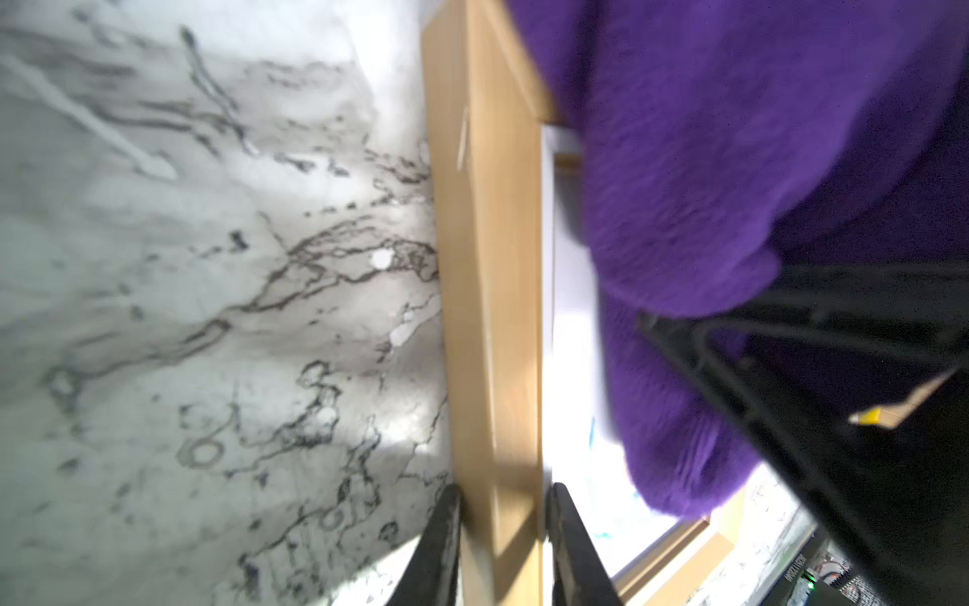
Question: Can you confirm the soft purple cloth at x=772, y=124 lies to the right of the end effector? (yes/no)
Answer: yes

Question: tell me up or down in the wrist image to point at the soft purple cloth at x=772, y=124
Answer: up

